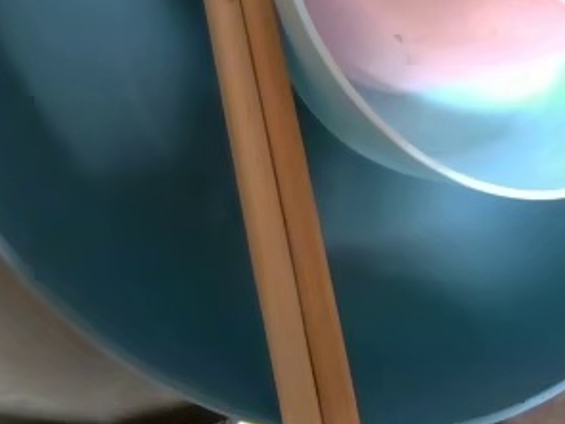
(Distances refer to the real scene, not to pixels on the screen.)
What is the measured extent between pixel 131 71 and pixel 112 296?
0.065 meters

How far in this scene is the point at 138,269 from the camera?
136 mm

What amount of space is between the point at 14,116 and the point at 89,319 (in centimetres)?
5.0

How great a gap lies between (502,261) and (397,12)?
8.1 cm

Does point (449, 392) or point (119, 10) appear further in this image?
point (119, 10)

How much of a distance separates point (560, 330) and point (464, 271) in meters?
0.032

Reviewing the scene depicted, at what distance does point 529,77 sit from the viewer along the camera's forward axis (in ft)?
0.579

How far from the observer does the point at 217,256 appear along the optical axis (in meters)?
0.157

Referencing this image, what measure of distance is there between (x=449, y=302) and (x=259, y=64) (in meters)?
0.082

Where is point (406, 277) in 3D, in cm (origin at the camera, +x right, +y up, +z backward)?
(3.5, -1.8, -17.3)

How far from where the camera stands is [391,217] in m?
0.179

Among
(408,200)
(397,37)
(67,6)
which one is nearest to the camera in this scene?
(397,37)

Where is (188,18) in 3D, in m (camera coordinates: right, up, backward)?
(-0.024, 0.049, -0.164)

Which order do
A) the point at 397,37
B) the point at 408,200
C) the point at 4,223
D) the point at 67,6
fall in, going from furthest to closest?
the point at 408,200, the point at 67,6, the point at 397,37, the point at 4,223

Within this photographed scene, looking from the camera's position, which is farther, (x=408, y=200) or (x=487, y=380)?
(x=408, y=200)

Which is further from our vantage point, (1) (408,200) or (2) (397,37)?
(1) (408,200)

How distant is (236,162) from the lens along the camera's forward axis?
0.127m

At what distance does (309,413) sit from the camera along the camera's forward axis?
0.364ft

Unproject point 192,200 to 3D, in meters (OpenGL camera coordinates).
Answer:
(-0.023, 0.003, -0.161)

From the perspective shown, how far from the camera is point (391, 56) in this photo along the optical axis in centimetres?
14.0

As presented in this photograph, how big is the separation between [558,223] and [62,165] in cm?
13.0

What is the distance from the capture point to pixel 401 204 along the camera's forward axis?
0.181 meters

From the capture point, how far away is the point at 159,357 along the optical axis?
114 millimetres
